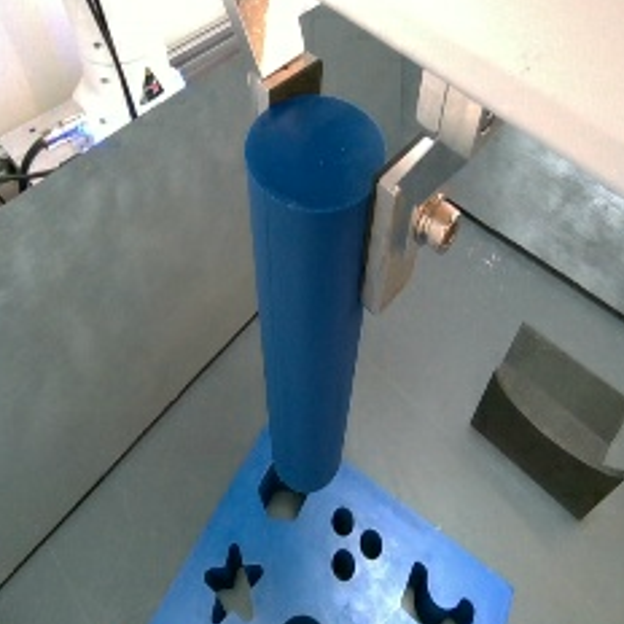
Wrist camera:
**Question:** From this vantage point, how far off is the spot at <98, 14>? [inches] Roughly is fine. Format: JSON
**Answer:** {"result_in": 19}

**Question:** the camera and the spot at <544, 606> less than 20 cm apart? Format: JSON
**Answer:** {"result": false}

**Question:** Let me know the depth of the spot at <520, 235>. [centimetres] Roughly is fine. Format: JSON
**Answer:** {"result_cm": 58}

